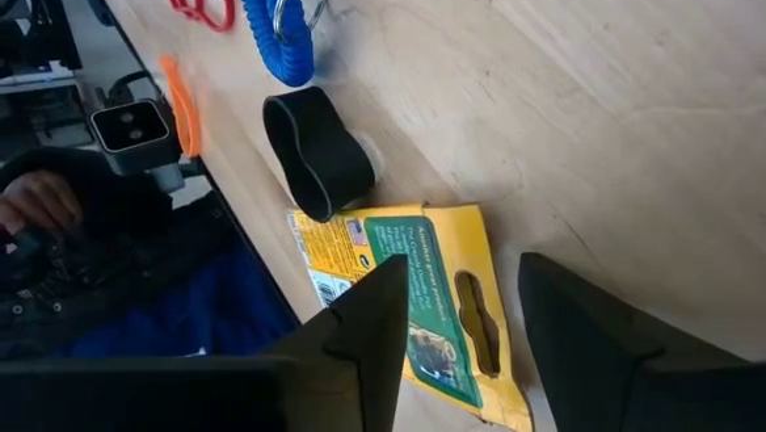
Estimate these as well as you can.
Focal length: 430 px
What is the two-direction offset between the gripper axis and the packet at pixel (420, 302)? [cm]
Answer: 1.1 cm to the left and 2.1 cm down
if the hand moves 3 cm straight ahead, does it still fall short of the packet at pixel (420, 302)
(Y/N)
Answer: N
